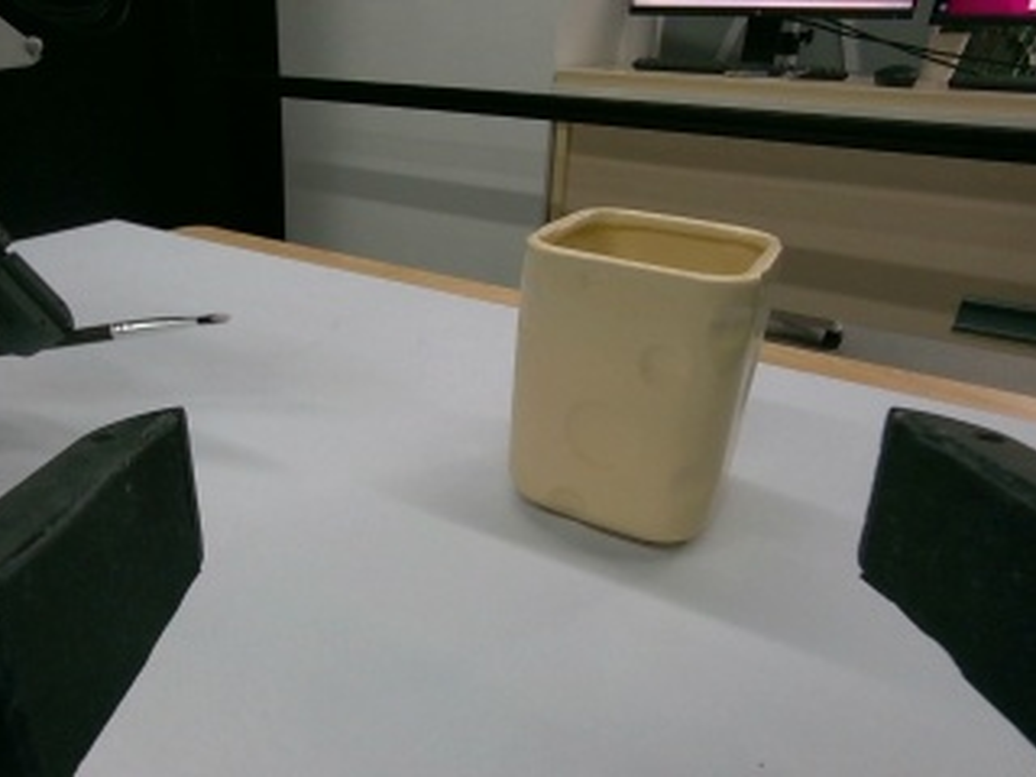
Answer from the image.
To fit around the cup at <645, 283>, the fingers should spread 3.2 in.
